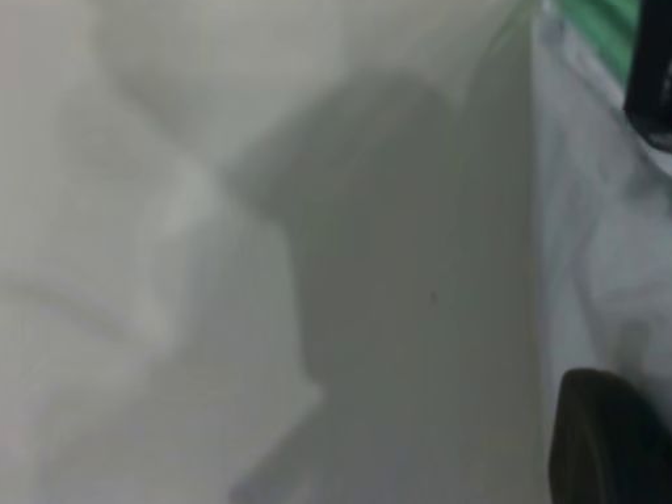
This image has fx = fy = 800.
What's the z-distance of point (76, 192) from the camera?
The depth is 22.1 cm.

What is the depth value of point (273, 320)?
22.0 cm.

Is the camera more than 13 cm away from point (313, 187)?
yes

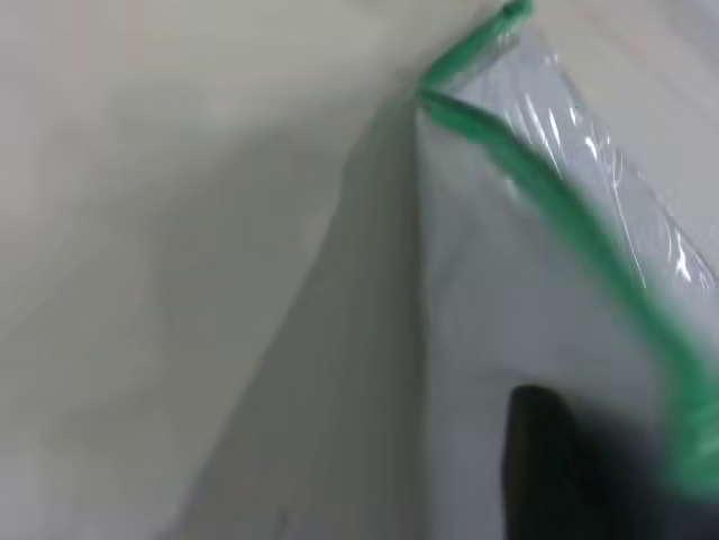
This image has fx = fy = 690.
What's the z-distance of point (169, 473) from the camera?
The depth is 18.7 cm.

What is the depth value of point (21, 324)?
18.4 cm.

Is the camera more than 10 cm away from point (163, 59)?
yes

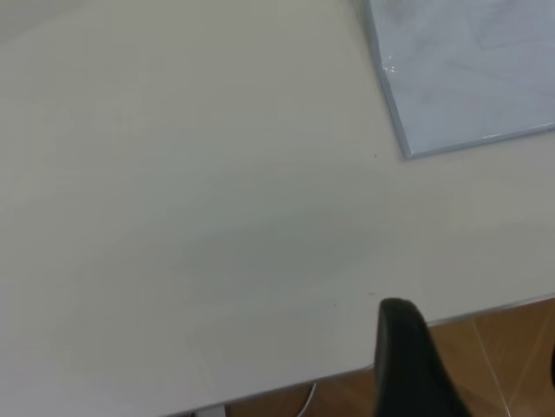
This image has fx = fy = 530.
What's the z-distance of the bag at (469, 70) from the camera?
The depth is 57.5 cm.

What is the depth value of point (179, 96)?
59.0 cm.

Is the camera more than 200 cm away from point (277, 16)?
no

